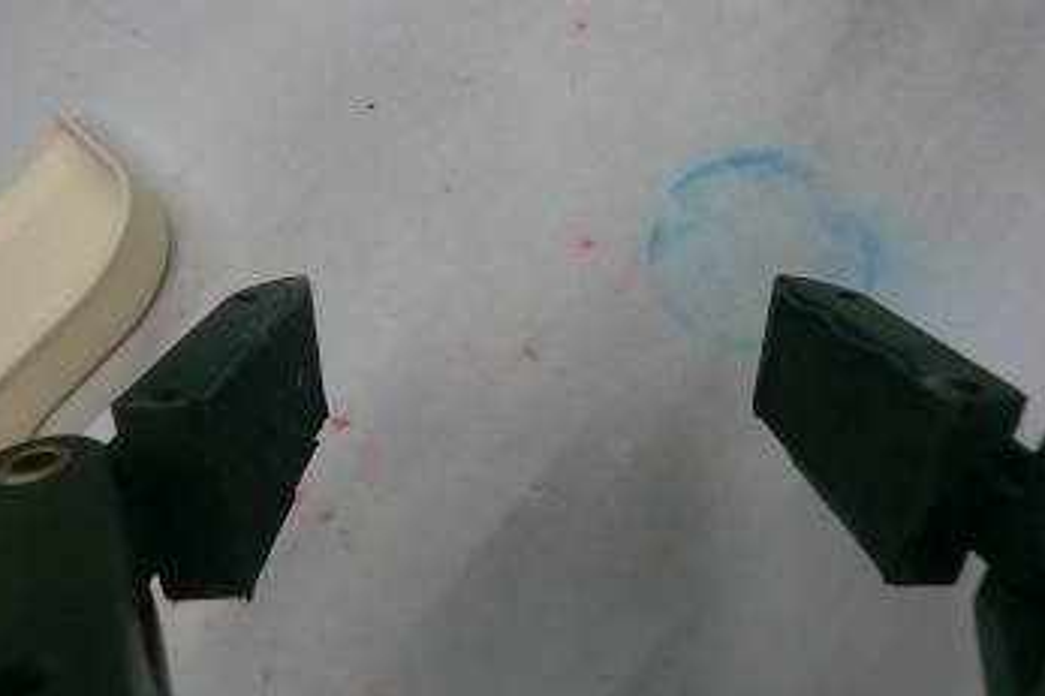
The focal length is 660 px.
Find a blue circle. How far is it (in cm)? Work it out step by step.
Location: (757, 221)
Opposite edges: (655, 291), (839, 201)
Span in the image = √((839 - 655)² + (291 - 201)²) = 205 px
Real span ≈ 4.3 cm
Distance from the camera = focal length · real span / span in the image = 660 · 4.3 / 205 = 13.8 cm
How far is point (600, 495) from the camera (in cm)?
12.6
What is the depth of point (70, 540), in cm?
6.1
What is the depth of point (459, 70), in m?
0.186
